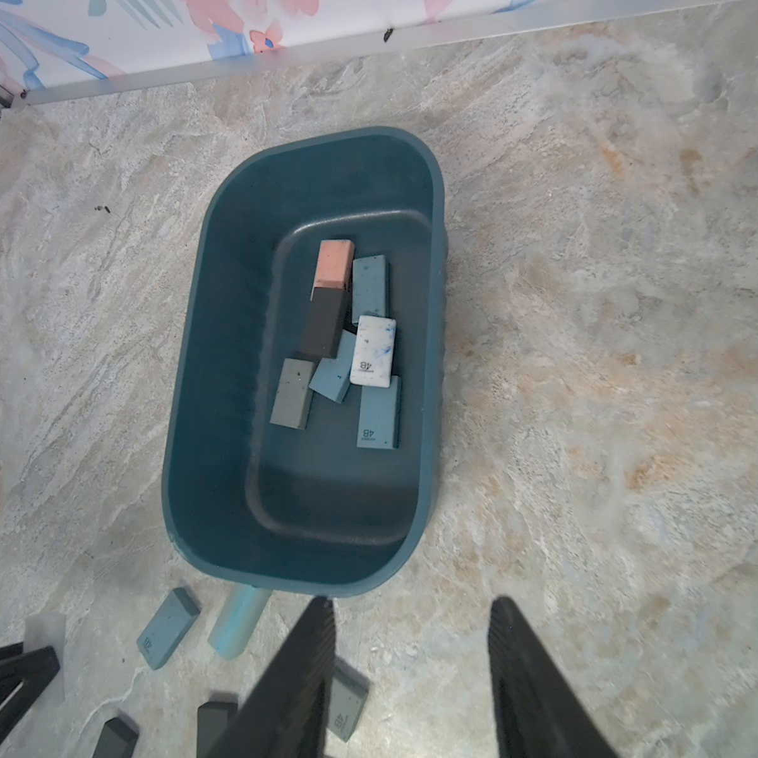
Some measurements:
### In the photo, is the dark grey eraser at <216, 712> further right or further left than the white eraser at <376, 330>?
left

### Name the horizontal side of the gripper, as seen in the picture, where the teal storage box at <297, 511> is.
left

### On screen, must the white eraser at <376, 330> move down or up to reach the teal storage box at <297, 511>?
down

